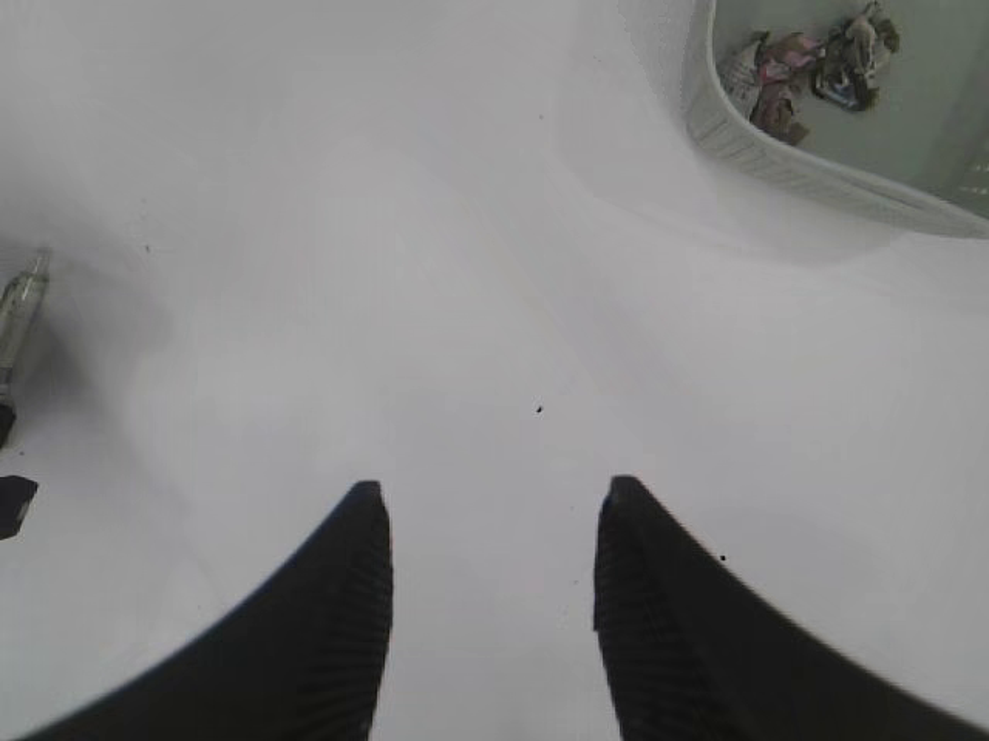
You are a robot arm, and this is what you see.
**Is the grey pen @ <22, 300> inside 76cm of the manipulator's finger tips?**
yep

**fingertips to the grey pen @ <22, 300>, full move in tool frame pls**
20.2cm to the left / 4.9cm down / 22.0cm forward

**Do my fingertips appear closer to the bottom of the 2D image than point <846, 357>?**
yep

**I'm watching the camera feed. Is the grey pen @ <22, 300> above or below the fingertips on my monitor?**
above

